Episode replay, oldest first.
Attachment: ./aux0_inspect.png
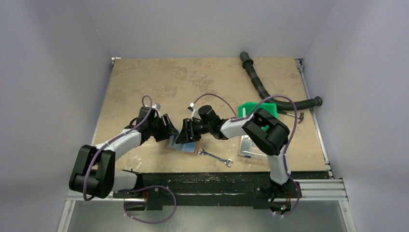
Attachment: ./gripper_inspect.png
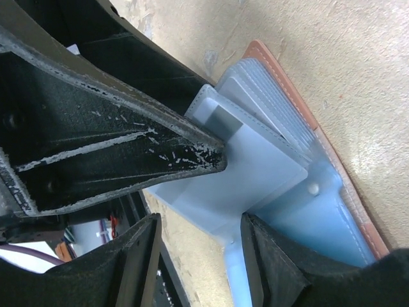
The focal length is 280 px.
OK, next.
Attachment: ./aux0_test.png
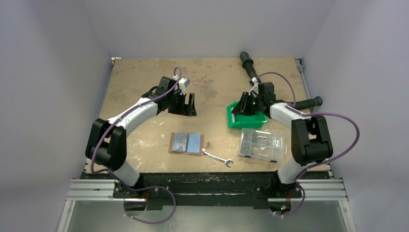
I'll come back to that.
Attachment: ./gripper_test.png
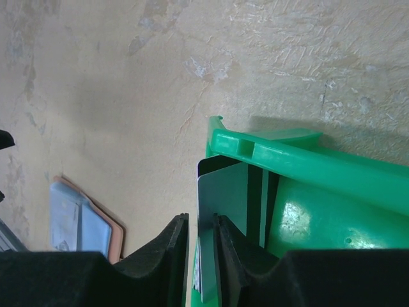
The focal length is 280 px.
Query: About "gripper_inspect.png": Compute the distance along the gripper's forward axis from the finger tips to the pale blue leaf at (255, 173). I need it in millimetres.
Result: 6 mm
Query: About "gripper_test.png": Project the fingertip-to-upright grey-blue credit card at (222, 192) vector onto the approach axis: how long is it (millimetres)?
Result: 12 mm
